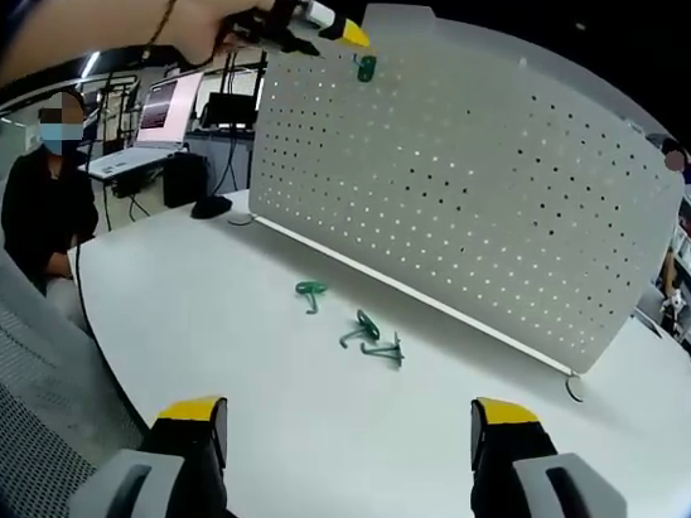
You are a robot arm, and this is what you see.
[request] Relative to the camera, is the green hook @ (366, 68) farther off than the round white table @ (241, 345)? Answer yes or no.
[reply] yes
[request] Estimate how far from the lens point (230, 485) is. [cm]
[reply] approx. 13.0 centimetres
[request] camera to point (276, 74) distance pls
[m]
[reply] approx. 0.396 metres
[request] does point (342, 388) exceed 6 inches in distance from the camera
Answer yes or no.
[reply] yes
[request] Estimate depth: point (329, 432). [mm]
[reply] approx. 193 millimetres
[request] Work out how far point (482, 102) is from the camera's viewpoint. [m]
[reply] approx. 0.260 metres
